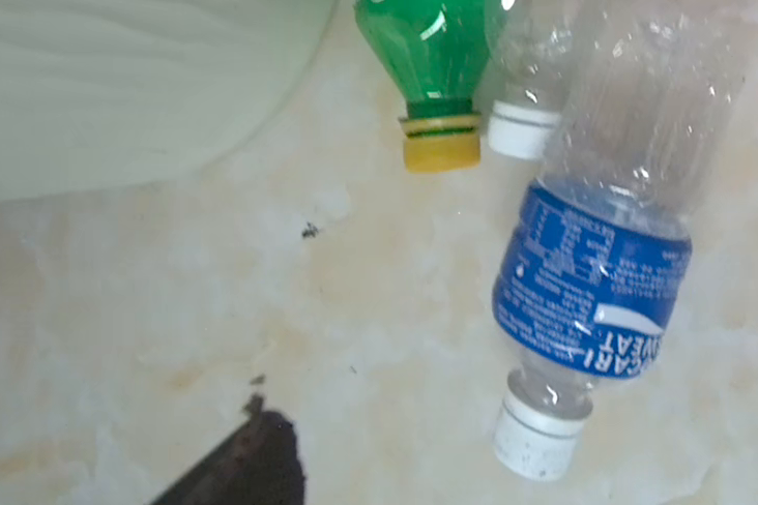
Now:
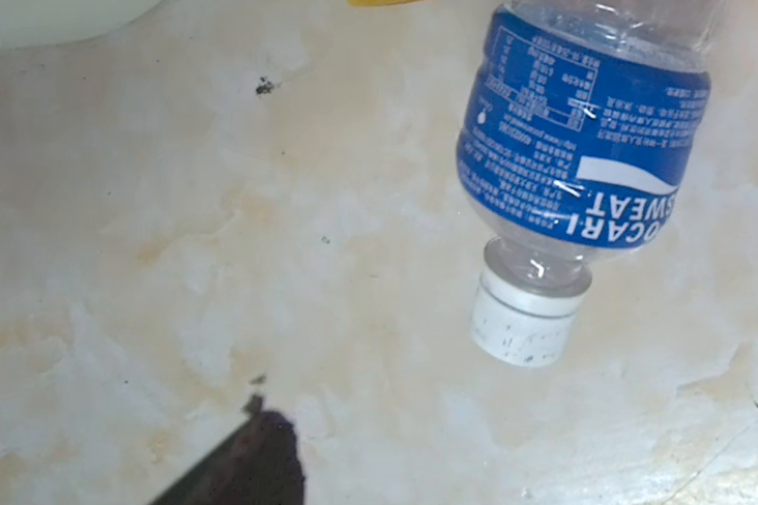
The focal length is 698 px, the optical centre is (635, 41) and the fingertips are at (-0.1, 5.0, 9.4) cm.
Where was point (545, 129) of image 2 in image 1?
[571, 282]
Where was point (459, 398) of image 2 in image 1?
out of view
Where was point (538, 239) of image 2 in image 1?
[560, 370]
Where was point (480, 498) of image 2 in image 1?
out of view
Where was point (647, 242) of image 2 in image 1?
[640, 375]
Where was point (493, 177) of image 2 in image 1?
[528, 319]
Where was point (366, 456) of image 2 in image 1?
out of view
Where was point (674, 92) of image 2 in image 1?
[667, 255]
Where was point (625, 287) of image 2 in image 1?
[615, 415]
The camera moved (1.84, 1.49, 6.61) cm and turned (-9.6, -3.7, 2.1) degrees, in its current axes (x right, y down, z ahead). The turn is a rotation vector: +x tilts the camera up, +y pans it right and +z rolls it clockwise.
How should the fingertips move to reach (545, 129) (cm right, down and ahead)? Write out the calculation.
In image 1: (571, 282)
Lens distortion: small
Without the rotation = (571, 282) rotated by (9.6, 3.7, -2.1) degrees = (624, 158)
Disparity in x = 624 − 545 = 79 px
Pixels from centre = 624 − 635 = -11 px
Depth = (focal length × move right − pixels from centre × move ahead) / disparity = (698 × 1.84 − (-11) × 6.61) / 79 = (1284.32 − (-72.71)) / 79 = 1357.03 / 79 = 17.2 cm
Right of the camera ≈ -2.2 cm
Down from the camera ≈ 2.0 cm
From the fingertips = (right, down, depth) − fingertips = (-2.2, 2.0, 17.2) − (-0.1, 5.0, 9.4) = (-2.1, -3.0, 7.8) cm
Would closing now pinch that exact spot? no
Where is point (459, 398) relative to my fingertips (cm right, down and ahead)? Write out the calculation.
In image 1: out of view, so can't triangulate
Depth ≈ 24.9 cm
Right of the camera ≈ -6.3 cm
Down from the camera ≈ 12.0 cm
From the fingertips = (right, down, depth) − fingertips = (-6.3, 12.0, 24.9) − (-0.1, 5.0, 9.4) = (-6.2, 7.0, 15.5) cm
Would closing now pinch that exact spot? no
